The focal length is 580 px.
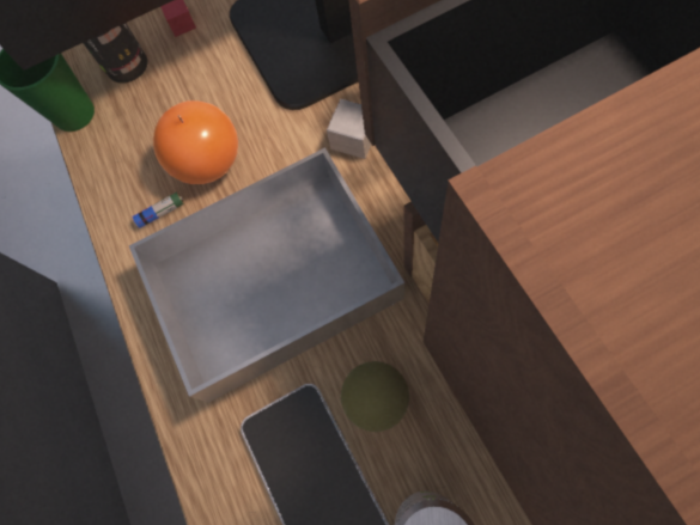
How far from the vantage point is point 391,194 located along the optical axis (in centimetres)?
56.8

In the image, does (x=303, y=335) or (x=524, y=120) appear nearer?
(x=524, y=120)

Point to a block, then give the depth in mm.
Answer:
(348, 130), 553 mm

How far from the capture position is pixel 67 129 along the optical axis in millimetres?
622

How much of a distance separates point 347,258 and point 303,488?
0.21 metres

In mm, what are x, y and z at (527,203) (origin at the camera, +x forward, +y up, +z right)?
(218, 22, 67)

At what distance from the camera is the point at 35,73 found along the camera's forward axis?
59.5cm

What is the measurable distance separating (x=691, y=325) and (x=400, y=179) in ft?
0.72

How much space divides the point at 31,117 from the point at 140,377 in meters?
1.22

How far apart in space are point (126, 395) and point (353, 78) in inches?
35.21

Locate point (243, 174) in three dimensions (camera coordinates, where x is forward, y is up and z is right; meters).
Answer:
(0.591, 0.091, -0.110)

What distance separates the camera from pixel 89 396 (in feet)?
3.93

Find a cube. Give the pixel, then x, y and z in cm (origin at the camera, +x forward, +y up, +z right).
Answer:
(178, 17), at (63.7, 27.3, -19.1)

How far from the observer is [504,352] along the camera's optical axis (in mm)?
275

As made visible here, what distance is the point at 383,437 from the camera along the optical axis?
1.617ft

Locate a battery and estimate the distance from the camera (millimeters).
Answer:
(158, 209), 570 millimeters

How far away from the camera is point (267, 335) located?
1.733 ft

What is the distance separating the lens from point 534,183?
0.22m
